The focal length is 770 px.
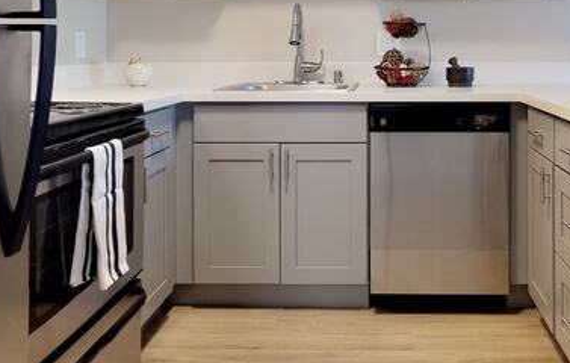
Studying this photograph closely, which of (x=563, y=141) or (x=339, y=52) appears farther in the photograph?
(x=339, y=52)

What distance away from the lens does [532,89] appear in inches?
121

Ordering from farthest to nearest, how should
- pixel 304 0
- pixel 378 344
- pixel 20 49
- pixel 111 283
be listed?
pixel 304 0
pixel 378 344
pixel 111 283
pixel 20 49

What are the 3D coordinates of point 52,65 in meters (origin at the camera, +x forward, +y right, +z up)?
(1.30, -0.39, 0.20)

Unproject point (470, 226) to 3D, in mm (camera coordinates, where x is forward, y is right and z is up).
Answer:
(2981, 722, -172)

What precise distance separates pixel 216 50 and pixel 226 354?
1585mm

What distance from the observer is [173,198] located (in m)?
2.99

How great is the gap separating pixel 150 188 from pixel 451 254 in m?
1.19

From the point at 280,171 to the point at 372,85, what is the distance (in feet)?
2.57

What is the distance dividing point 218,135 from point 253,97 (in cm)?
21

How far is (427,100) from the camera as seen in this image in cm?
293

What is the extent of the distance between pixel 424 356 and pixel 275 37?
171cm

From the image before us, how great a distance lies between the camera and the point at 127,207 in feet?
7.52

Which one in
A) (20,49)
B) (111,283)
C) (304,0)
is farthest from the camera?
(304,0)

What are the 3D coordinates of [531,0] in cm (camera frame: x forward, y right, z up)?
(352, 114, 84)

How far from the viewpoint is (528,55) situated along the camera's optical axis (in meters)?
3.54

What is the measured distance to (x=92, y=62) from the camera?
3.52 m

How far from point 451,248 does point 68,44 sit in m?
1.78

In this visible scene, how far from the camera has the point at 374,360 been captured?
2.56 meters

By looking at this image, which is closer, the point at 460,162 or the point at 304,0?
the point at 460,162

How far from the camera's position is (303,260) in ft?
10.1

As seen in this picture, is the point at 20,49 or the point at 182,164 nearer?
the point at 20,49

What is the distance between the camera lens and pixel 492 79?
3554 mm
